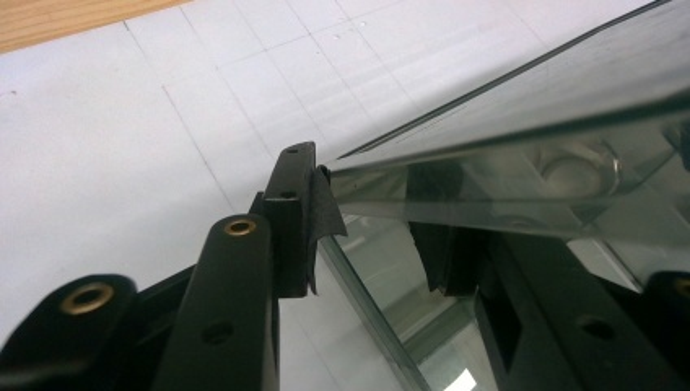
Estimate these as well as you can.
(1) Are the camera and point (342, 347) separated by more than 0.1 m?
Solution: Yep.
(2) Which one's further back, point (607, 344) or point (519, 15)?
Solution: Point (519, 15).
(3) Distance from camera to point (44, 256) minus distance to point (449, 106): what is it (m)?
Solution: -0.065 m.
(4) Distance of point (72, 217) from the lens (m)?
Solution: 0.157 m.
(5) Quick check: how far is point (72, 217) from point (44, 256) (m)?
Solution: 0.019 m.
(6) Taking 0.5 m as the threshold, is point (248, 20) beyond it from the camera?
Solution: Nope.
